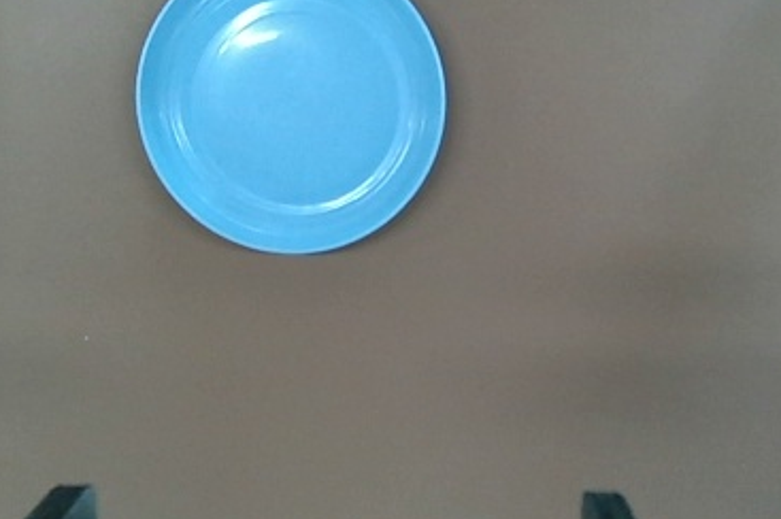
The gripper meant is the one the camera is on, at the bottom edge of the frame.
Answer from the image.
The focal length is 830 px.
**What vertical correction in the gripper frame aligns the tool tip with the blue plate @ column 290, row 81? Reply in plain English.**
For the arm to point straight at the blue plate @ column 290, row 81, its up/down shift in the tool frame is 101 millimetres up.

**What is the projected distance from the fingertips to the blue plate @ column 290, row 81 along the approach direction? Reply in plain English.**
The forward offset of the blue plate @ column 290, row 81 from the gripper's fingertips along the gripper's axis is 399 millimetres.

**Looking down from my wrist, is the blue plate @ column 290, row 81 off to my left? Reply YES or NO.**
YES

